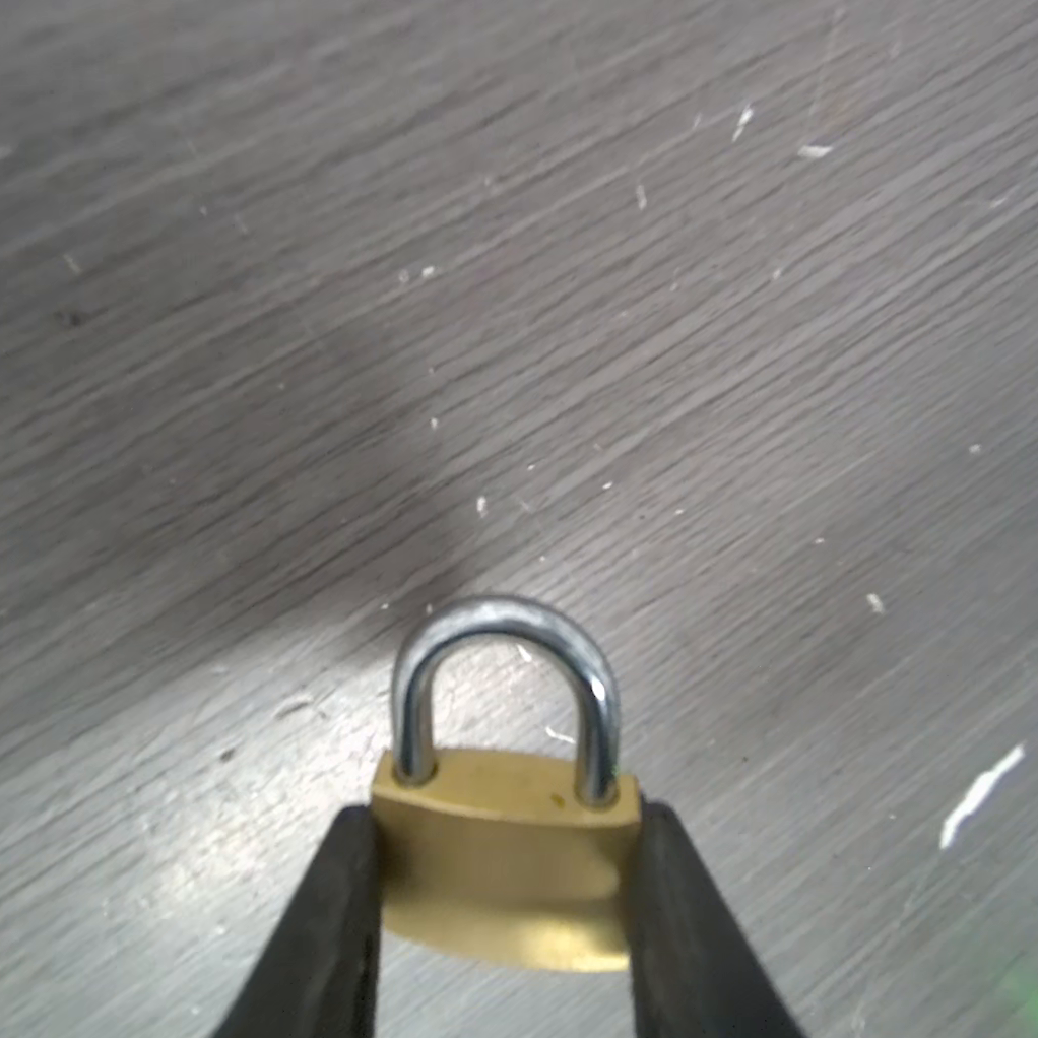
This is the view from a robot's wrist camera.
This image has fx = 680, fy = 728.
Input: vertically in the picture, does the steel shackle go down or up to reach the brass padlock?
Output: Down
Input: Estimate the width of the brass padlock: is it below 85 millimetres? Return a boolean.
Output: True
